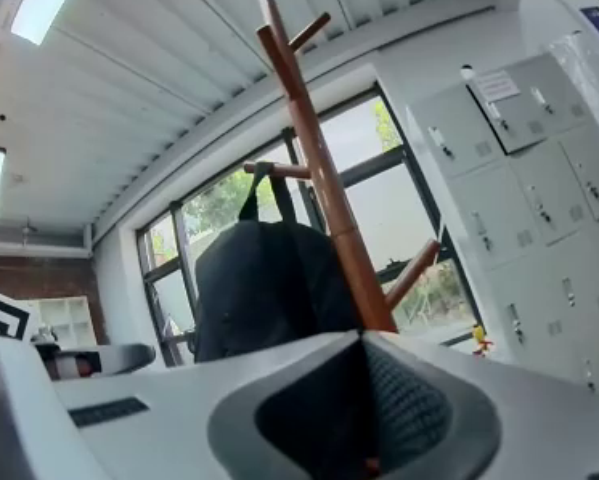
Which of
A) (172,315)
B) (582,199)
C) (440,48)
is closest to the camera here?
(582,199)

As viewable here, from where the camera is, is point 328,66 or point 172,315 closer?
point 328,66

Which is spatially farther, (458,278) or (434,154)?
(458,278)

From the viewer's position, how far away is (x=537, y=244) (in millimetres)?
710

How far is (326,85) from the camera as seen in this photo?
170.6 centimetres

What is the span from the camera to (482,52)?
1.11 m

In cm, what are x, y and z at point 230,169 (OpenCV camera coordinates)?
(-73.6, -71.4, 250.1)

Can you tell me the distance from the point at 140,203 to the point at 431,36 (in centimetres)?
340.6

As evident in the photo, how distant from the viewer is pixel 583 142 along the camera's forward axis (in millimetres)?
558

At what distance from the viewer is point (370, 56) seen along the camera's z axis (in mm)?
1523

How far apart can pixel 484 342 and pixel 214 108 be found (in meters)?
2.79

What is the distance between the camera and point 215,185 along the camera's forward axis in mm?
2617

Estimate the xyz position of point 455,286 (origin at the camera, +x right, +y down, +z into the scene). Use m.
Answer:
(1.106, 0.372, 1.514)

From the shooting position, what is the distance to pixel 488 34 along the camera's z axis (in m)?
1.07

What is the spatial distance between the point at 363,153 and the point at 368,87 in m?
0.62

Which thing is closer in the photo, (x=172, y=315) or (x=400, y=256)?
(x=400, y=256)

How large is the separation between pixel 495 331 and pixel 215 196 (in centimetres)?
267.5

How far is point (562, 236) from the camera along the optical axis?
2.125 ft

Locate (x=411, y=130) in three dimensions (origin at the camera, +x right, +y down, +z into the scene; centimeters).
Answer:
(62.2, -62.8, 118.7)

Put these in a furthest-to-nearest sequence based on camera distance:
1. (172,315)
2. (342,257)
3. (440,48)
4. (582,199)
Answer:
(172,315), (440,48), (582,199), (342,257)

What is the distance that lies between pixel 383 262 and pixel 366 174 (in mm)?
708

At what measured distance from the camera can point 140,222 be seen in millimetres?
3026

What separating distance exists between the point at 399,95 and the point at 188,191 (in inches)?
94.65
